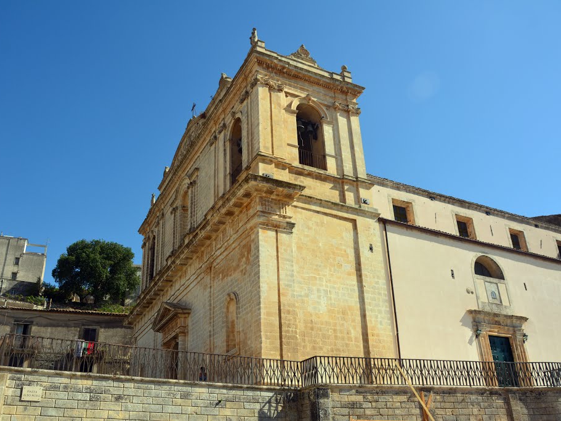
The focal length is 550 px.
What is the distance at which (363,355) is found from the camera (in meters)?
15.7

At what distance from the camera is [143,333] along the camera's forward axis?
26319 mm

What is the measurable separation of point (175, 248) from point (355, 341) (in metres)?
10.4

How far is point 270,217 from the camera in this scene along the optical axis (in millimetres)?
15881

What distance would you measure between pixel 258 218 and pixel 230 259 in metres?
2.20

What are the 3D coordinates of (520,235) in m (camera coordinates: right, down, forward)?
(10.55, 1.11, 24.70)

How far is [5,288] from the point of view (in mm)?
49049

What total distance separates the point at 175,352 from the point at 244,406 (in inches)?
316

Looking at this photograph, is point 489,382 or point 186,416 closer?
point 186,416

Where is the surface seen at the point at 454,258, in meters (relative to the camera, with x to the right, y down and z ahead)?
(6.09, 1.68, 19.54)

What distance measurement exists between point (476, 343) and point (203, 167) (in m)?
11.9

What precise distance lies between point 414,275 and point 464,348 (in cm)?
276

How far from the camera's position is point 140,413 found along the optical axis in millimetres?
11442

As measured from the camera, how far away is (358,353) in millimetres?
15604

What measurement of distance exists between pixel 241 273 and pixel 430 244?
22.9ft

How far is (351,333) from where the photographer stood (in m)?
15.8

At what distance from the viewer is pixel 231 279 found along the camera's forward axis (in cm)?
1683

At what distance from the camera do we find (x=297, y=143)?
18441mm

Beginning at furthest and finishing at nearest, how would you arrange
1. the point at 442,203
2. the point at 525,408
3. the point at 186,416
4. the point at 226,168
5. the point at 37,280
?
the point at 37,280
the point at 442,203
the point at 226,168
the point at 525,408
the point at 186,416

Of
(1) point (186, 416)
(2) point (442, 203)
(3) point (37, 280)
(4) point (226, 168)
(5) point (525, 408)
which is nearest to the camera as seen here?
(1) point (186, 416)

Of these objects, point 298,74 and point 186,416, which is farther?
point 298,74

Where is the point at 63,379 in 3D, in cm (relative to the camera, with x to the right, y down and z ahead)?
(-438, 341, 1109)
